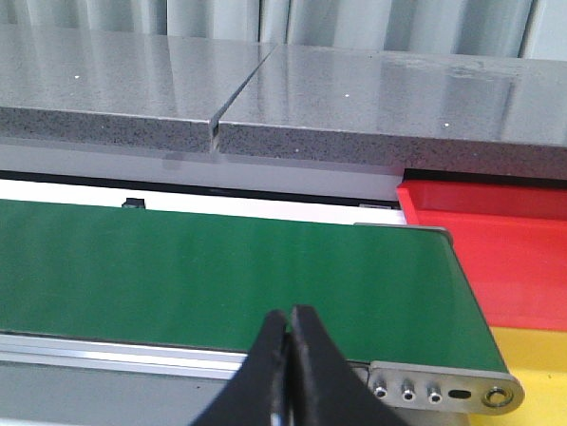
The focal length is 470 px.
Q: how far are the fingertips from the yellow tray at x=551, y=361? Roughly is fine.
approximately 30 cm

